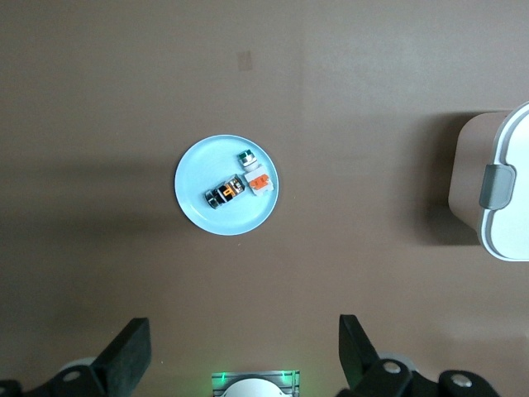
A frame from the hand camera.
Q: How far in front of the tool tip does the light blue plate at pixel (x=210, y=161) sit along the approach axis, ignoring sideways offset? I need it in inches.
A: 16.4 in
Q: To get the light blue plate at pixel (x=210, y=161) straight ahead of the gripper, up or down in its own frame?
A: Up
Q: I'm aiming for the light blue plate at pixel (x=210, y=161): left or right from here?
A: Left
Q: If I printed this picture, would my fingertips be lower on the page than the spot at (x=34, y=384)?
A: No
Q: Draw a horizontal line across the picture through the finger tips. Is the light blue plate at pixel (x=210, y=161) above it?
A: Yes
